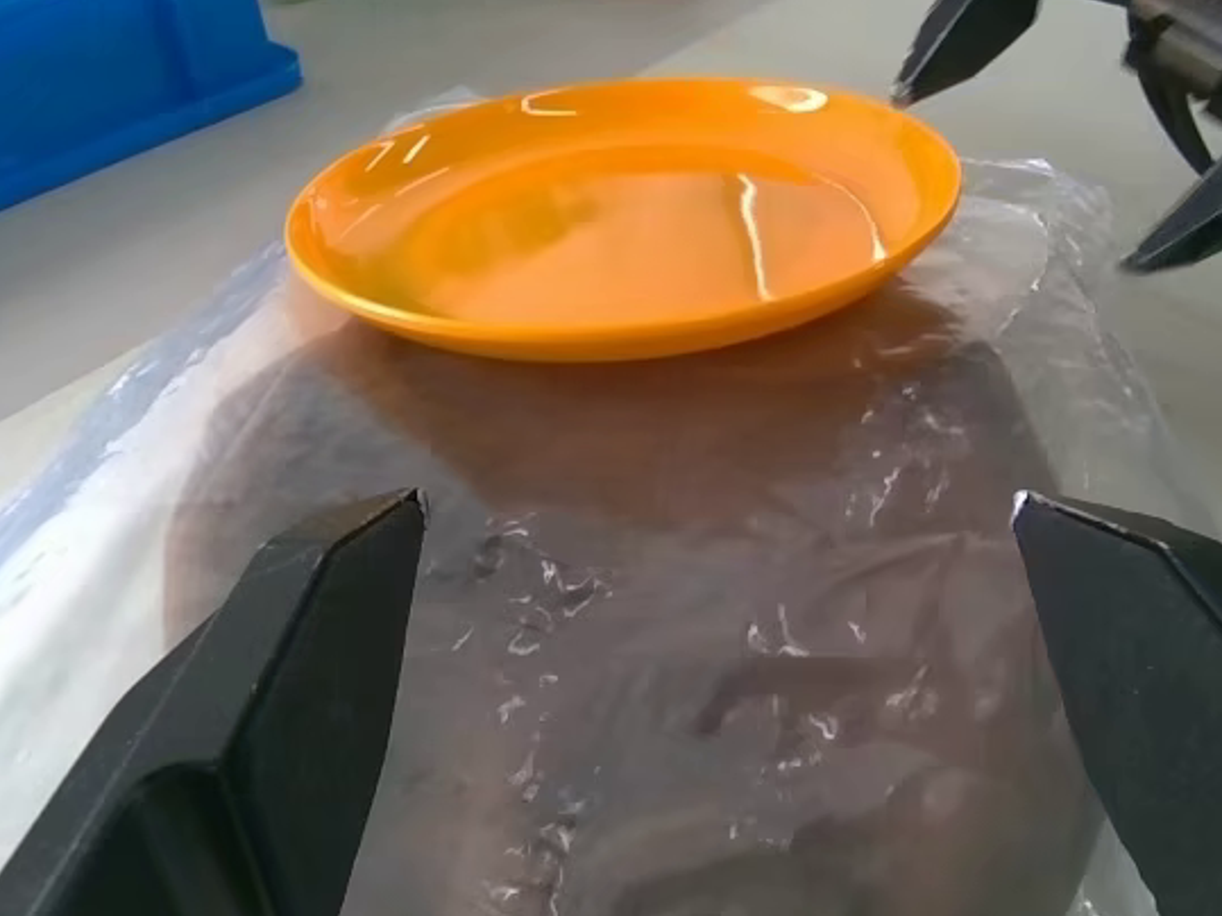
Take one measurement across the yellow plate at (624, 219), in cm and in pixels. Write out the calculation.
Real span: about 15.6 cm
Edge pixels: (289, 249), (957, 191)
Apparent span = sqrt((957 - 289)^2 + (249 - 191)^2) = 671 px
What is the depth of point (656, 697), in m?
0.129
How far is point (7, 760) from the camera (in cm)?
12.9
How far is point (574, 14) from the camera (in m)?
0.479
